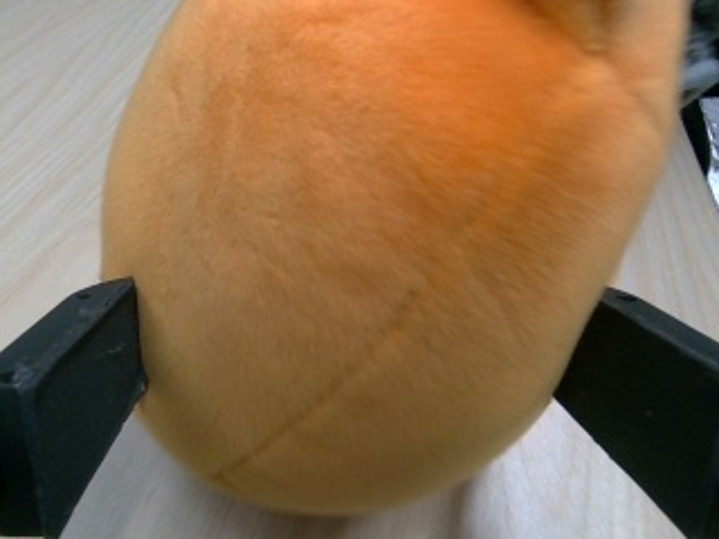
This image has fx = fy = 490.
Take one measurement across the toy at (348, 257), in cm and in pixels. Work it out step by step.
Physical span ≈ 8.9 cm
Edges: (102, 257), (621, 257)
Apparent span = 621 - 102 = 519 px
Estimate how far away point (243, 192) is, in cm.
7.5
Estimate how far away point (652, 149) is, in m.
0.071
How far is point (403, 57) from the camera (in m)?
0.068
